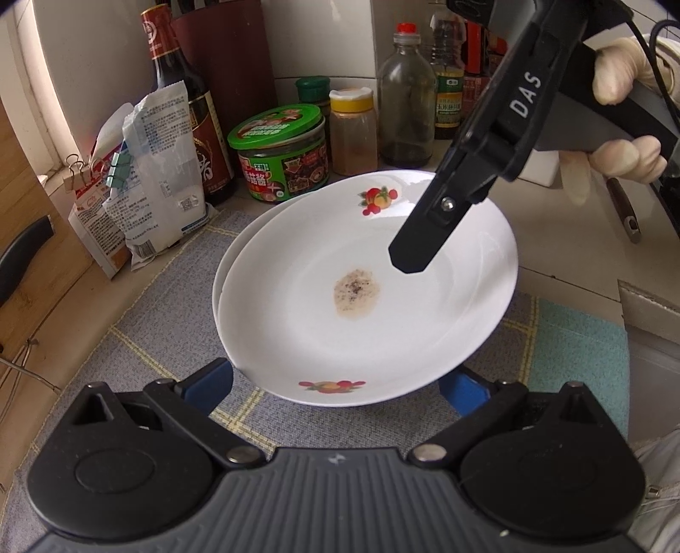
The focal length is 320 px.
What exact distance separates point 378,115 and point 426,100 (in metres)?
0.058

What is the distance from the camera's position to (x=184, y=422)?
70 millimetres

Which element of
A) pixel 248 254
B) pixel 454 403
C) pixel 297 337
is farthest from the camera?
pixel 248 254

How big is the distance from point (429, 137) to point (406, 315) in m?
0.258

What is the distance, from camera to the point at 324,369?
0.496 ft

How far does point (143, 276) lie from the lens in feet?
0.903

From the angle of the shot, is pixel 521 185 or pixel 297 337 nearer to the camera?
pixel 297 337

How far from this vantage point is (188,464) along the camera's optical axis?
0.053 meters

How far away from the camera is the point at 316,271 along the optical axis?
0.674 feet

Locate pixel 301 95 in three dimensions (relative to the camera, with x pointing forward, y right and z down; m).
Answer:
(0.315, -0.039, -0.217)

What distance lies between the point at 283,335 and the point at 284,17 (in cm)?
37.8

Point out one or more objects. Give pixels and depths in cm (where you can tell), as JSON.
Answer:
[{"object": "green-lidded jar", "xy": [276, 153], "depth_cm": 28.0}, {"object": "grey cloth mat", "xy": [140, 306], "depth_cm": 24.7}, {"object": "yellow-capped spice jar", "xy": [353, 128], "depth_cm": 31.0}, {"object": "speckled residue", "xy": [356, 292], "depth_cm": 18.9}, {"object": "plain white plate", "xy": [218, 285]}]

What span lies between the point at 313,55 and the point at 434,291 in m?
0.331

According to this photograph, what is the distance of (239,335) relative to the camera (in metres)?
0.158

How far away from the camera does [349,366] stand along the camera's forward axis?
0.152 m

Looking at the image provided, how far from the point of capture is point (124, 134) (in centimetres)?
21.4

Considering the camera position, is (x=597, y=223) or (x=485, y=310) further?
(x=597, y=223)

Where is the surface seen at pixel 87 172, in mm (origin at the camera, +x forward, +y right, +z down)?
(235, -257, -116)
